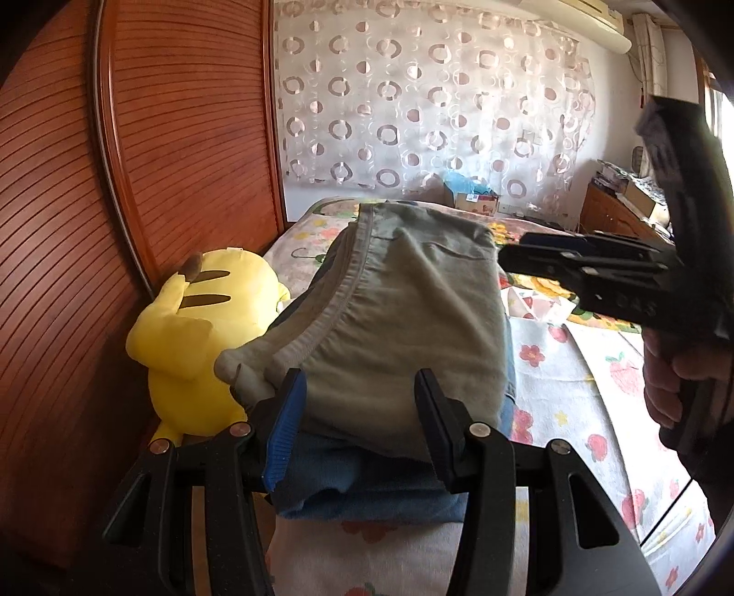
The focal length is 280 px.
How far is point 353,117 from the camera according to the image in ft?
4.88

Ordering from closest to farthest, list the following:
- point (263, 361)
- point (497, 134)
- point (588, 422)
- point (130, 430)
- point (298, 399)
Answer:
point (298, 399) → point (263, 361) → point (588, 422) → point (130, 430) → point (497, 134)

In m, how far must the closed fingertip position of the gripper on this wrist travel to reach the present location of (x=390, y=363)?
0.02

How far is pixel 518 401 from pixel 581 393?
3.45 inches

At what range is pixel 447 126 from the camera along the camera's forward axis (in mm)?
1445

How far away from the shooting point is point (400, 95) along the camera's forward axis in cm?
135.4

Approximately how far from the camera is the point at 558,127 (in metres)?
1.22

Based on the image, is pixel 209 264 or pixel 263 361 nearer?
pixel 263 361

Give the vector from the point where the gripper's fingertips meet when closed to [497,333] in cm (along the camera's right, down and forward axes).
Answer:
(7.8, -2.2, 1.6)

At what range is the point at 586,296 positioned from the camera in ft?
0.46

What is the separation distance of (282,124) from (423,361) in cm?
198.0

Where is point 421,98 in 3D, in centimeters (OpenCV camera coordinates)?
(37.5, -128.0, 134.8)

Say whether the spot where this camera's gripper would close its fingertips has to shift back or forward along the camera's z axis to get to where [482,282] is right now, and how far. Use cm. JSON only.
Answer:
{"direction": "forward", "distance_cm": 4.8}

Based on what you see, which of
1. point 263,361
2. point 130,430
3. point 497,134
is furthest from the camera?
point 497,134

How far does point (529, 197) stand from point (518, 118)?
0.55 m

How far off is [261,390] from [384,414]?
61mm

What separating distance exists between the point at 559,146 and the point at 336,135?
4.911 feet

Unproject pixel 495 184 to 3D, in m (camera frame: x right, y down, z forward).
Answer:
(0.903, -0.832, 1.611)

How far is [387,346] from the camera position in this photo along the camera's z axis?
0.15 m

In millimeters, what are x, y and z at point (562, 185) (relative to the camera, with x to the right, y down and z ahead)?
(1403, -865, 1466)

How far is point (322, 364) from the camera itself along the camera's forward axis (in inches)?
5.42

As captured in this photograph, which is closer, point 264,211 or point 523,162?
point 264,211

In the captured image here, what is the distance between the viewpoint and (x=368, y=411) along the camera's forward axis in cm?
11.7

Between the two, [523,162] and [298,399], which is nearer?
[298,399]

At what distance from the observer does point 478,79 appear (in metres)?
1.19

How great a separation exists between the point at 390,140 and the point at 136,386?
5.861 feet

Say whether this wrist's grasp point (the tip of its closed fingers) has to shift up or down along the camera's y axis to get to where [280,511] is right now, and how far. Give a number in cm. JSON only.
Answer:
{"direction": "down", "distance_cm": 5.4}
